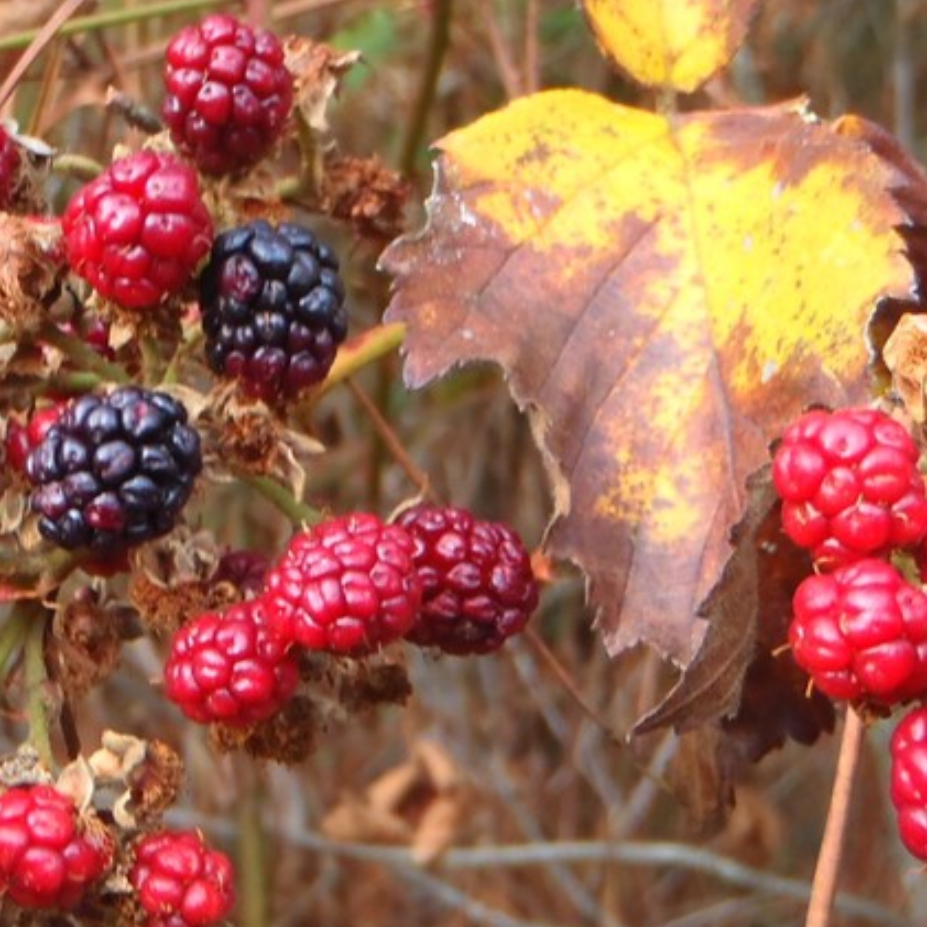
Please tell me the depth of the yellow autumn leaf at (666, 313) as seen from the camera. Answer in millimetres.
233 millimetres
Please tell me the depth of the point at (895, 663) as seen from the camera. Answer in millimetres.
200 millimetres
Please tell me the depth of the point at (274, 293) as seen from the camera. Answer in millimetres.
220 millimetres
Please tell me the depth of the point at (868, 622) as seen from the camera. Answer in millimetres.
200 millimetres
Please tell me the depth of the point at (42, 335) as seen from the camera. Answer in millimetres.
225 millimetres
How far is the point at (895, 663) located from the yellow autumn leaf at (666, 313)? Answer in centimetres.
4.7 centimetres
